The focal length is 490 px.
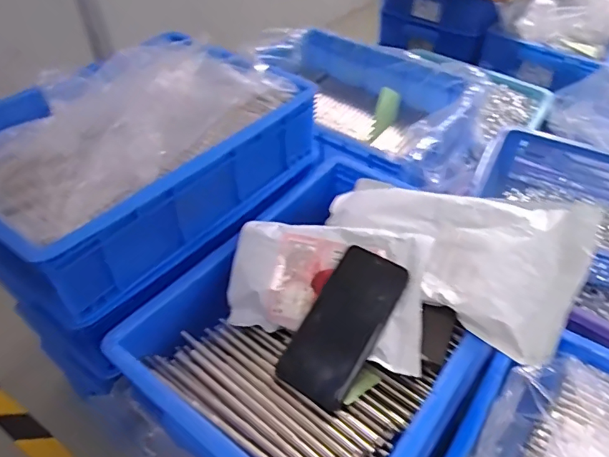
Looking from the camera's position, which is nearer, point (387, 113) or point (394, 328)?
point (394, 328)

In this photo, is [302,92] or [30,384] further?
[30,384]

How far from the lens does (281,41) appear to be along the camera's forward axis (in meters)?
0.979

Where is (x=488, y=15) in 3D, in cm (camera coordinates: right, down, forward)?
(45.9, -53.1, 120.6)

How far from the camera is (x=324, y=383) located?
477 mm

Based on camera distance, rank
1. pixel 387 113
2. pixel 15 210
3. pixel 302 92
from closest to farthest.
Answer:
pixel 15 210
pixel 302 92
pixel 387 113

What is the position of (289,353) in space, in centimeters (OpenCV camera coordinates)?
(-1.5, 12.6, 49.4)

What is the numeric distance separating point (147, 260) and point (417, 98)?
63.2 centimetres

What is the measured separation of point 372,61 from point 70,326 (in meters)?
0.722

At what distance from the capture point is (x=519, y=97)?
112.0 cm

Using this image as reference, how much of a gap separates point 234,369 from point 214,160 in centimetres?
22.9

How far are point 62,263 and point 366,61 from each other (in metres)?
0.708

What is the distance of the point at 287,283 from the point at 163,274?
14.5 centimetres

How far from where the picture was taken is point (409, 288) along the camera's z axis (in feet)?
1.664

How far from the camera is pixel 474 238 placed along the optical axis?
0.524 metres

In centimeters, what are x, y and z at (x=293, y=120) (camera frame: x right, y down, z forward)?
(-1.4, -14.1, 63.8)

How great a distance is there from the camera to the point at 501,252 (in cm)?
50.9

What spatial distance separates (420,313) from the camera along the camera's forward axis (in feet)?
1.634

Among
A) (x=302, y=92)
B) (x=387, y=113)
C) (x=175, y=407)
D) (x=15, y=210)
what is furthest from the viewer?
(x=387, y=113)

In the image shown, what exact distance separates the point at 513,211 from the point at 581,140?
0.625 meters

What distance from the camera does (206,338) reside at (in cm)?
53.4

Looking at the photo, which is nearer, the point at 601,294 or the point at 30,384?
the point at 601,294

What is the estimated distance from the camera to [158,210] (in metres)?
0.515
